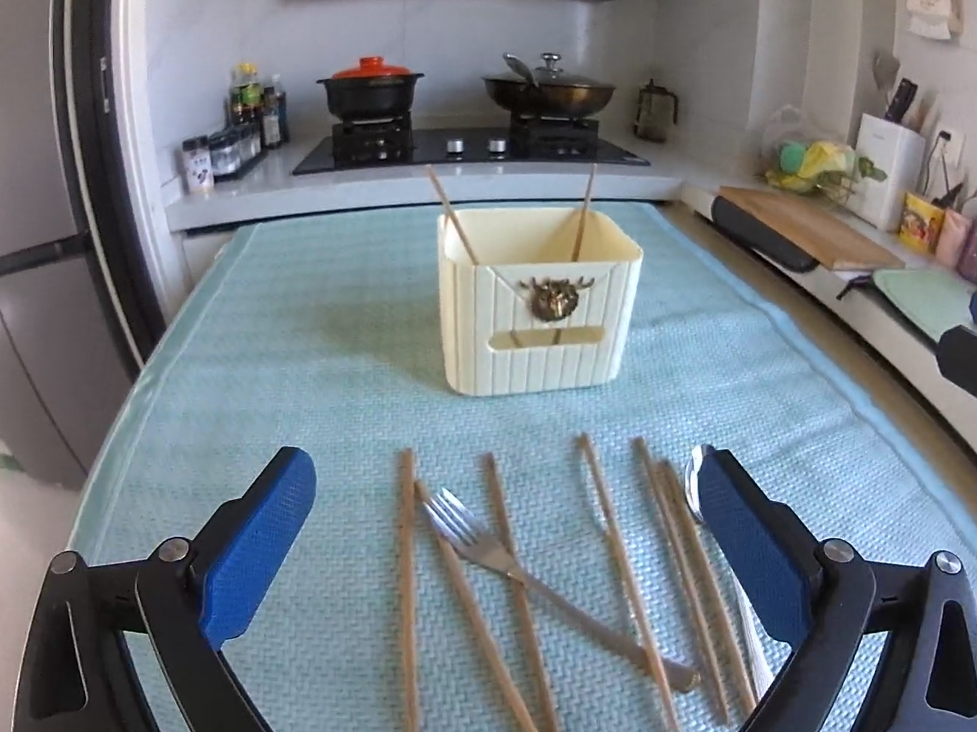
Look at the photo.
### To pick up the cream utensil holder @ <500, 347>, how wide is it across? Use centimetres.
15.4 centimetres

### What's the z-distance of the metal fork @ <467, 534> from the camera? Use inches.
10.7 inches

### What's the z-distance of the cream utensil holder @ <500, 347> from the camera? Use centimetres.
36.8 centimetres

